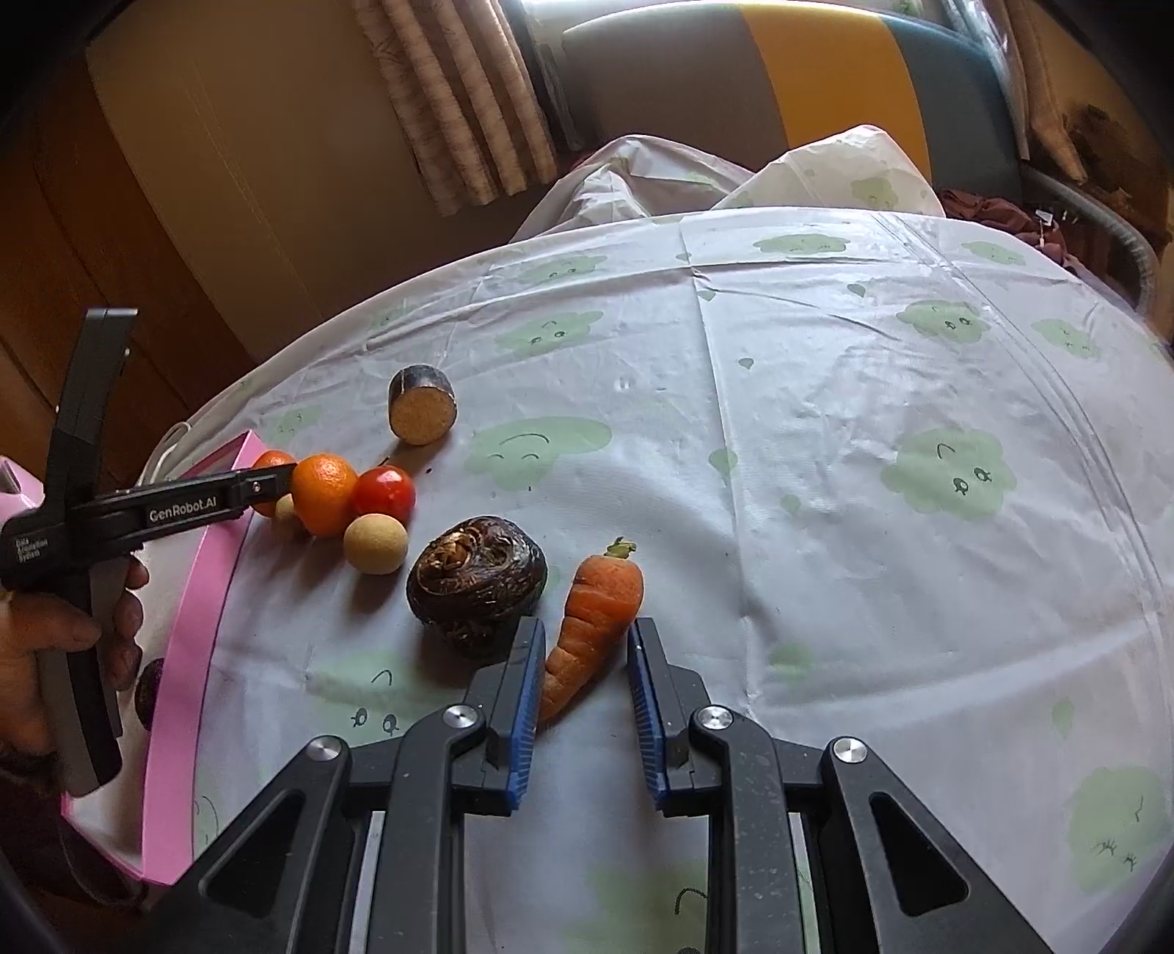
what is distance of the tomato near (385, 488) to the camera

7.2 inches

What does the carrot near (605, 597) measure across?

0.7 inches

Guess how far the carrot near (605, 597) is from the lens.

4.8 inches

